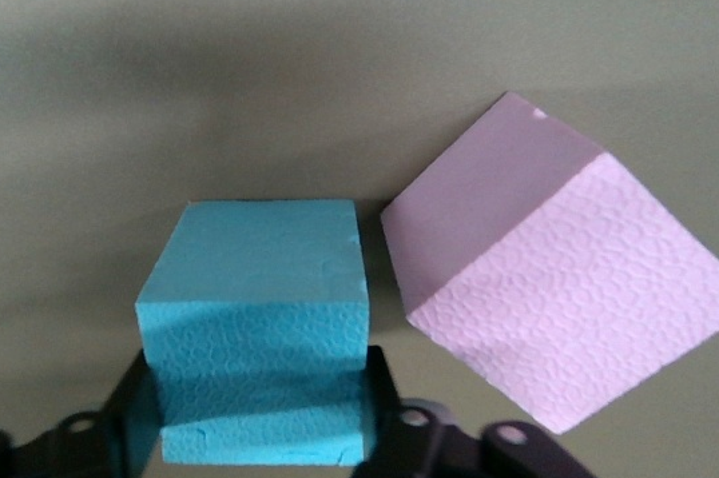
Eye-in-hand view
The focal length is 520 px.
What displacement of the light blue block at <253, 307>, in camera-frame left/right, up/down and forward/back, would make it coincide with the pale pink block at <596, 290>?
A. 7.9 centimetres right, 0.6 centimetres up, 0.8 centimetres back
B. 7.9 centimetres left, 0.6 centimetres up, 0.8 centimetres back
-> A.
Is the light blue block at <253, 307> thinner than 11 centimetres across?
A. No
B. Yes
-> B.
